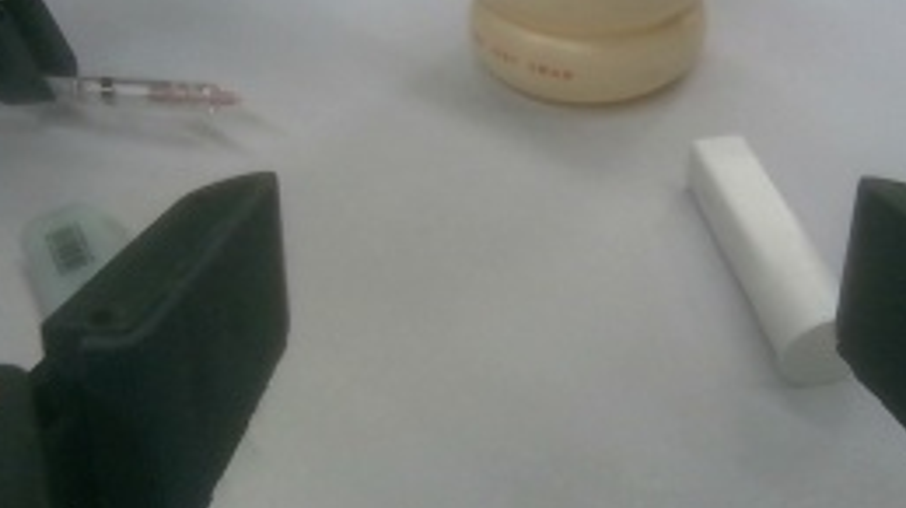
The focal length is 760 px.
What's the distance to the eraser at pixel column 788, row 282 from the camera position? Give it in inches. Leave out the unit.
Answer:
8.2
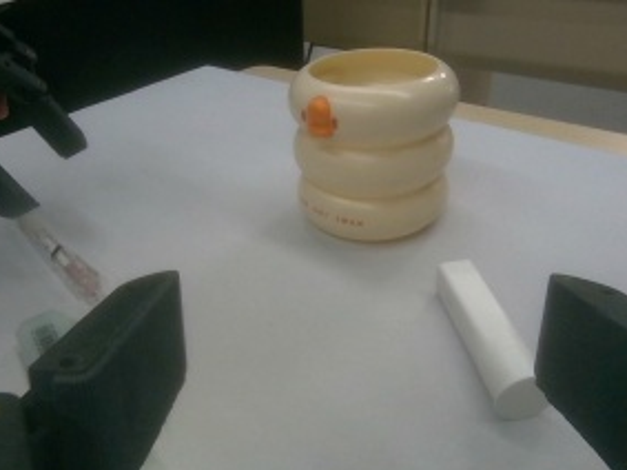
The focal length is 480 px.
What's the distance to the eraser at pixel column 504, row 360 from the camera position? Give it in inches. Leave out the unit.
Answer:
8.0
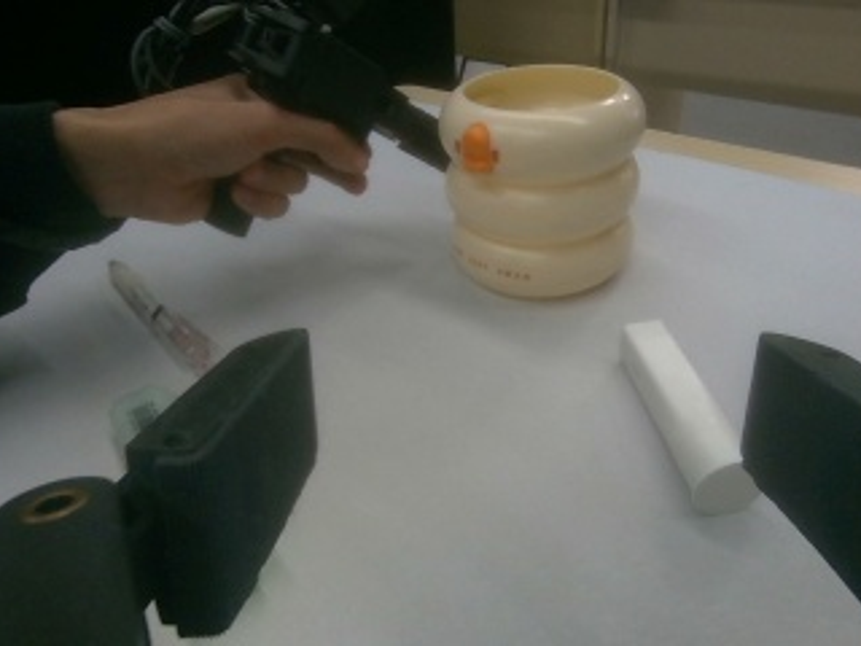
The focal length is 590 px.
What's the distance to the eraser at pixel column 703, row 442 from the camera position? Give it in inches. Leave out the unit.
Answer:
8.0
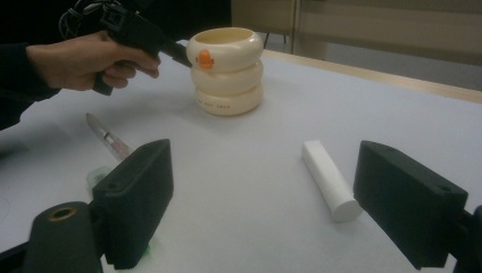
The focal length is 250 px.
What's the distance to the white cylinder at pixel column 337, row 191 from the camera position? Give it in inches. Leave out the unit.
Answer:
8.0
